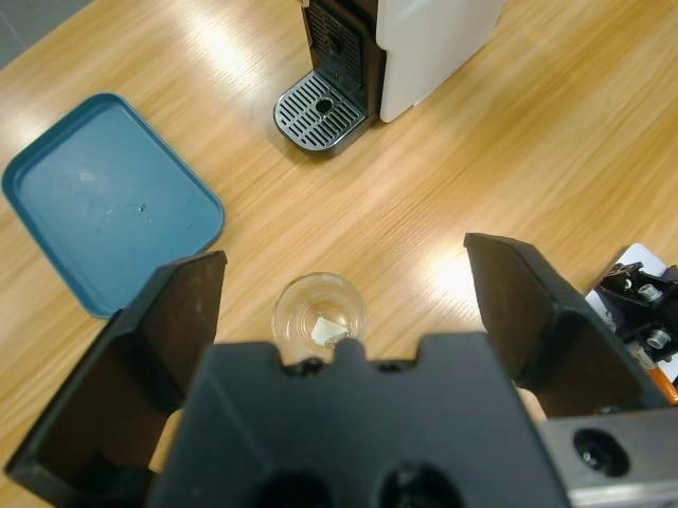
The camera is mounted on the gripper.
Point (245, 236) appears at a camera distance of 330 mm.
Relative to the camera, point (233, 251) sits at a depth of 327 mm.
From the look of it, point (359, 189) is 339 mm from the camera.
Point (568, 132) sits 350 mm from the camera.
Point (83, 274) lies at roughly 323 mm from the camera.
In this image, the depth of point (411, 129) is roughly 353 mm.
distance from point (565, 211) to point (359, 189) is roughly 219 mm
The camera is separated from point (565, 211) by 332 mm.
